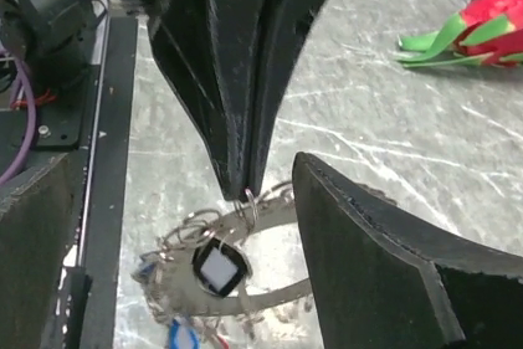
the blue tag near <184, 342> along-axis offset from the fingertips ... 2.2 cm
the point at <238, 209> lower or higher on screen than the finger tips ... lower
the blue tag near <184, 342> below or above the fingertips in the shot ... below
